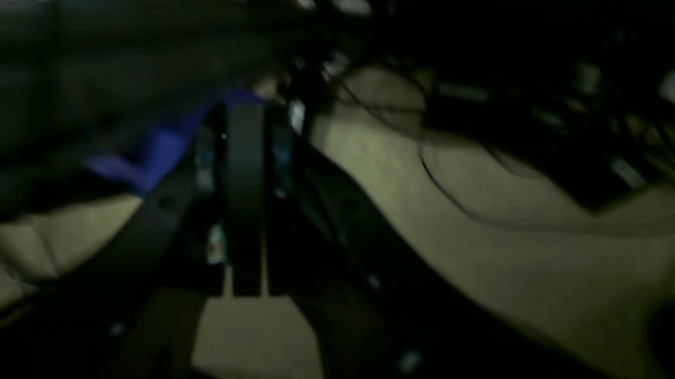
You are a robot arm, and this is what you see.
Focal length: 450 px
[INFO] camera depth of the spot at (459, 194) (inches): 37.3
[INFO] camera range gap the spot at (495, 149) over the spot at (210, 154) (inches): 31.1
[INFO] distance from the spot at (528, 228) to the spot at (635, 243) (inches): 7.1
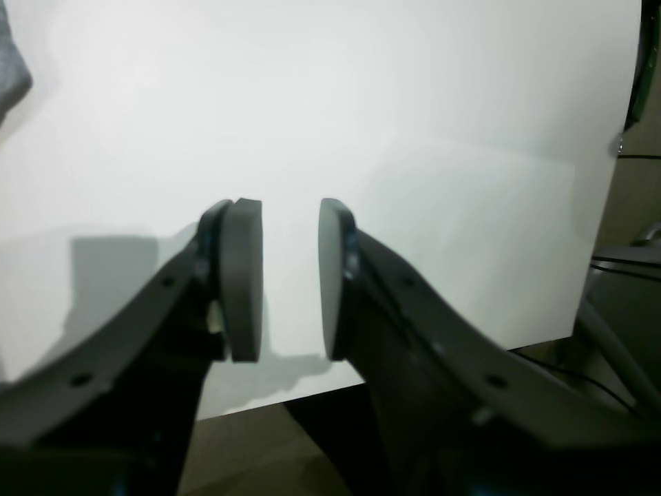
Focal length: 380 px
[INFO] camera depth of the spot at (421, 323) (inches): 2.7
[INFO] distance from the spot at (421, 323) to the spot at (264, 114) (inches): 5.2
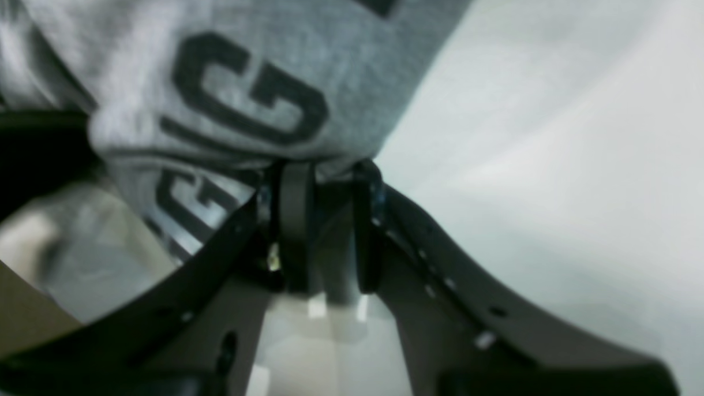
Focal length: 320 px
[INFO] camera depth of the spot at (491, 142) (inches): 4.8
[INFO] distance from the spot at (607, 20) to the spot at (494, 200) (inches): 2.8
